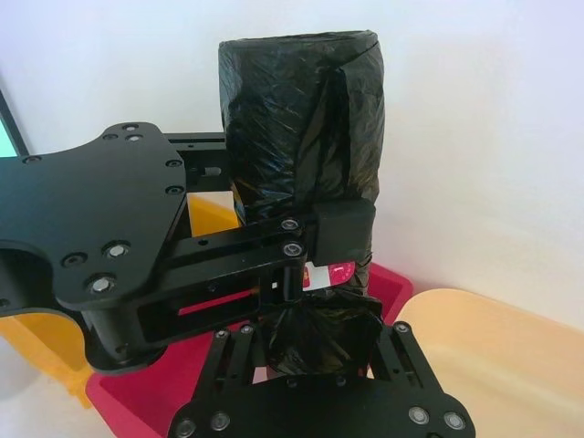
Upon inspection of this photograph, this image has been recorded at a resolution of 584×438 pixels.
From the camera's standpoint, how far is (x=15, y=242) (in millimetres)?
78

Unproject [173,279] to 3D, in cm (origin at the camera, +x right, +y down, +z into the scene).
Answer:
(-2.6, 1.3, 7.9)

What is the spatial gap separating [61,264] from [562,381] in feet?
1.296

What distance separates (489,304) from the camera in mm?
320

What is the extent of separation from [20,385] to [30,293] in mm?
345

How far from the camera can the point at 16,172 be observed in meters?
0.099

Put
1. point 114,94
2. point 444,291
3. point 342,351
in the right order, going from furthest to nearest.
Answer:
point 114,94
point 444,291
point 342,351

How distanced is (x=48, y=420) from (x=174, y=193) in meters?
0.337

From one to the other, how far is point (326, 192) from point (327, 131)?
1.9 centimetres

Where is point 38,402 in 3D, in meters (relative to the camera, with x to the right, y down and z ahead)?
(-0.232, 0.169, 0.326)

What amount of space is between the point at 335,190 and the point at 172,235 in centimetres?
4.8

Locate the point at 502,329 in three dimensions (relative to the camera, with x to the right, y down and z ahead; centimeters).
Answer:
(19.0, 10.1, 32.3)

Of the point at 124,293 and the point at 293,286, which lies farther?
the point at 293,286

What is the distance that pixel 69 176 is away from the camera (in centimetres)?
10.0

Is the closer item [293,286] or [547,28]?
[293,286]

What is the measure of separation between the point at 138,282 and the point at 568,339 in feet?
1.158

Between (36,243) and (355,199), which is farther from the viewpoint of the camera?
(355,199)

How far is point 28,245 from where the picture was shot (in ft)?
0.255

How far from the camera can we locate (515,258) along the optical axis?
0.980 ft

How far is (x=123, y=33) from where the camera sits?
42.0 centimetres

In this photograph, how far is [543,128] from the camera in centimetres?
24.5

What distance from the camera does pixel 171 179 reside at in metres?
0.103

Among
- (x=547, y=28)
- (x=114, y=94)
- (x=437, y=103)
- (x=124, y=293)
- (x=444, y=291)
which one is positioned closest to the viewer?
(x=124, y=293)
